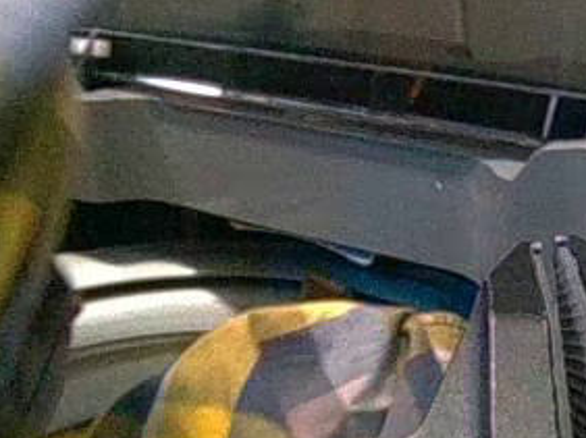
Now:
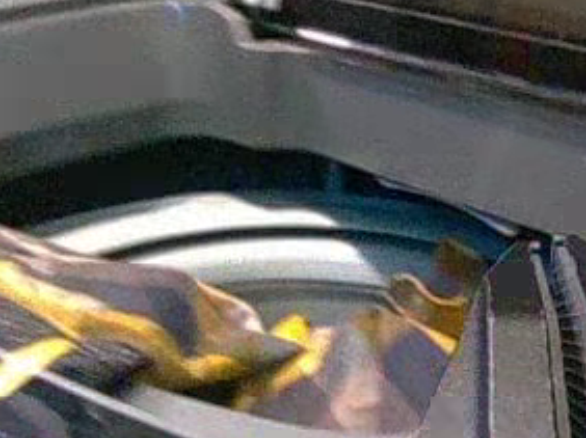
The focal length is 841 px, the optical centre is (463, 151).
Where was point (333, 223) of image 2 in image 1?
[189, 272]
